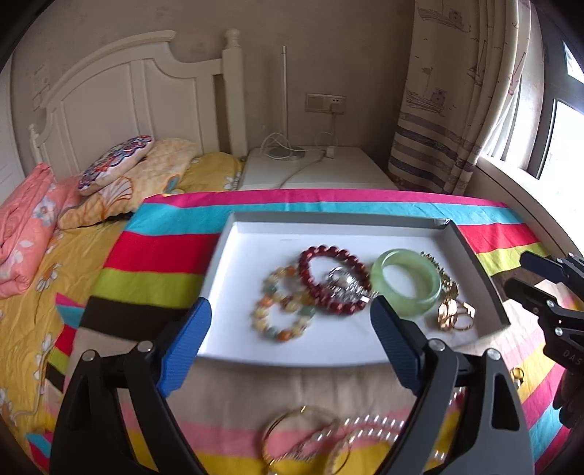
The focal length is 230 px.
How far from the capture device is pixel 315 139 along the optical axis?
943 mm

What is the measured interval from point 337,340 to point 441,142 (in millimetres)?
776

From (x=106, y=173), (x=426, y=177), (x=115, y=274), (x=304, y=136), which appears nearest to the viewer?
(x=115, y=274)

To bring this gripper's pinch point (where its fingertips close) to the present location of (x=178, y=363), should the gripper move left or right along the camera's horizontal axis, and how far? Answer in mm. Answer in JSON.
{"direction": "left", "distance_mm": 43}

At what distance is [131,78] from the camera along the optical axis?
60.5 centimetres

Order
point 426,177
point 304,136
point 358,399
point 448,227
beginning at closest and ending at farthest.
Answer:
point 358,399 < point 448,227 < point 426,177 < point 304,136

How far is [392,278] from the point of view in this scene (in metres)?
0.22

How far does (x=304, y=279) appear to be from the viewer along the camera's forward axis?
0.20 metres

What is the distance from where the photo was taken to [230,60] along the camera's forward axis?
0.64m

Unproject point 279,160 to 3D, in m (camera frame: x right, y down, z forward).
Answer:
(-0.045, -0.304, 0.819)

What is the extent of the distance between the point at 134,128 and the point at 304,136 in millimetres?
814

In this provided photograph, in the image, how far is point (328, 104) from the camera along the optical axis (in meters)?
0.84

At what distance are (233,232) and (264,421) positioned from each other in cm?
19.7

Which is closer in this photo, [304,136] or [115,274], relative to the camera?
[115,274]

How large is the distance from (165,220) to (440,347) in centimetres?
33.8

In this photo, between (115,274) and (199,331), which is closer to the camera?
(199,331)

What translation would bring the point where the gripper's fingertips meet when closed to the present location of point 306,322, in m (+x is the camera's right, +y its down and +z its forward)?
(0.013, 0.033, 0.048)

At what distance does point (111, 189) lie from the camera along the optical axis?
562mm

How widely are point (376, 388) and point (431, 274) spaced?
5.05 inches

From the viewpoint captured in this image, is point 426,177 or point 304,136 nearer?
point 426,177

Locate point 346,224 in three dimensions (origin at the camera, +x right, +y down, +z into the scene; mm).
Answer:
(66, -19, 261)

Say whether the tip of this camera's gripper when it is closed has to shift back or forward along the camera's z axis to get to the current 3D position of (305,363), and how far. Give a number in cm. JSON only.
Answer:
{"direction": "forward", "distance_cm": 2.4}

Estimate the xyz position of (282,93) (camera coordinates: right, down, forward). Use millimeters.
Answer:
(-35, -575, 749)

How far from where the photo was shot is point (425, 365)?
62mm

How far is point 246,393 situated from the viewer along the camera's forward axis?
5.41 inches

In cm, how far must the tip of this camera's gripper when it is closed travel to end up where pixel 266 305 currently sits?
6.4

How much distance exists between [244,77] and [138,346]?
0.99 metres
